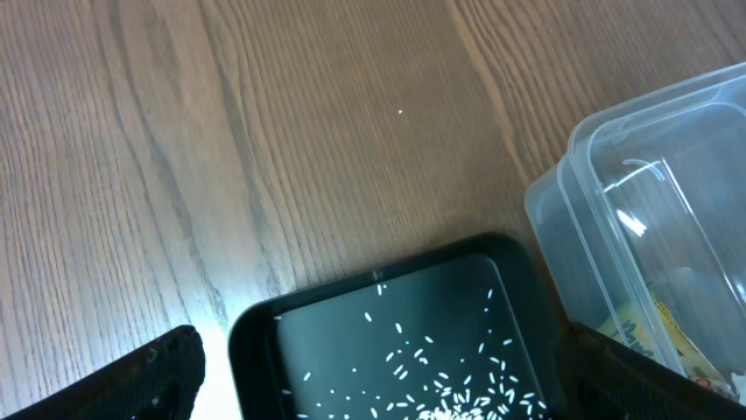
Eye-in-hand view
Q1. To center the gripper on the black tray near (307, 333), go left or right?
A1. left

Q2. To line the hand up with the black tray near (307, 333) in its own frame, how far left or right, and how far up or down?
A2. left by 5 cm / down by 12 cm

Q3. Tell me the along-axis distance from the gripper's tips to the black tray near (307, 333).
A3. 12 cm

